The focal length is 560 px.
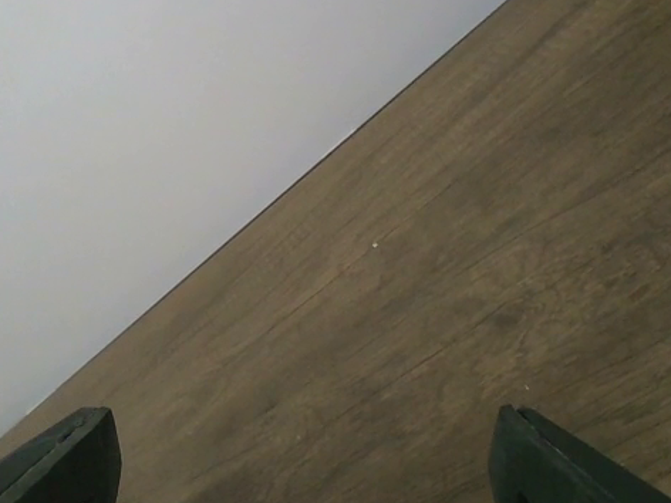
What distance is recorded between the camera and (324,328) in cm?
43.1

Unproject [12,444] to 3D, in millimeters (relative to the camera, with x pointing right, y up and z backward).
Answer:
(-421, -251, -692)

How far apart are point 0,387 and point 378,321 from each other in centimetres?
57.1

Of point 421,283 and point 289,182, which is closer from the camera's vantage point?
point 421,283

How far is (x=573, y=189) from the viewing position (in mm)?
357

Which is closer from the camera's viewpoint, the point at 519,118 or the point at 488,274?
the point at 488,274

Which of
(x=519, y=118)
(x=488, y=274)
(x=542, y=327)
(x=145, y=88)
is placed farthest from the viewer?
(x=145, y=88)

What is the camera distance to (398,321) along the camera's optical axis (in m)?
0.387

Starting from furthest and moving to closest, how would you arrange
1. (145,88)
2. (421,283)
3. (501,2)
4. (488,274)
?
1. (501,2)
2. (145,88)
3. (421,283)
4. (488,274)

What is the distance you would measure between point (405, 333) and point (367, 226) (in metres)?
0.122

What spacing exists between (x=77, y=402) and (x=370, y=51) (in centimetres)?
51.1

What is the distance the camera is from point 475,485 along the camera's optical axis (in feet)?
0.949

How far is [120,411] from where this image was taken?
1.823ft

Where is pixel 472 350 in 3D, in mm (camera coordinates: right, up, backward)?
(81, -59, -337)

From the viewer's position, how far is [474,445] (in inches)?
11.89

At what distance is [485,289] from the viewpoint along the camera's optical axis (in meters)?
0.356

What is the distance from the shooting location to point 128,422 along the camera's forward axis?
533 mm

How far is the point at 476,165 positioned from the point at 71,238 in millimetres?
438

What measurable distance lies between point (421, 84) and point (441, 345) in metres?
0.295

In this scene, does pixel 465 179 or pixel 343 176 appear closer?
pixel 465 179

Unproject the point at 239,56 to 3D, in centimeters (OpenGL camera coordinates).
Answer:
(-9.3, 19.0, -53.0)

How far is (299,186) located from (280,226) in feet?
0.165

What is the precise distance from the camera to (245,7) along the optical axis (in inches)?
19.93
